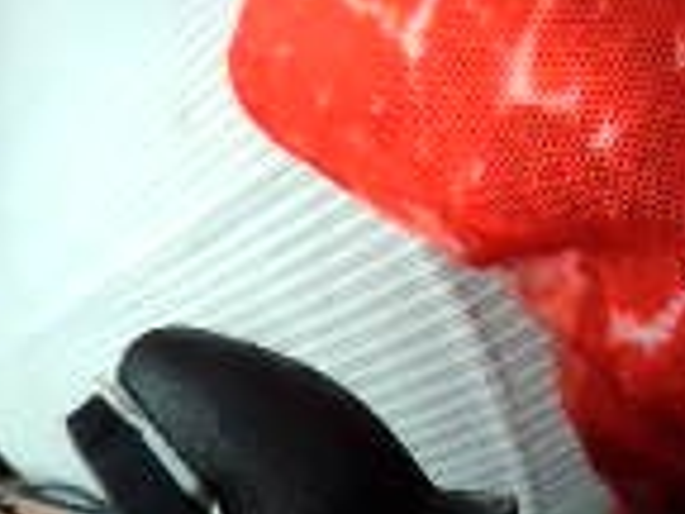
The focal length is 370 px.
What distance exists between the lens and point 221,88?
0.099 meters

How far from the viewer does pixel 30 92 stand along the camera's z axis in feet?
0.338

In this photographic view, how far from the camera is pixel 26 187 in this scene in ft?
0.387

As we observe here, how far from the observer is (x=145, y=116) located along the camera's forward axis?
10.3 cm
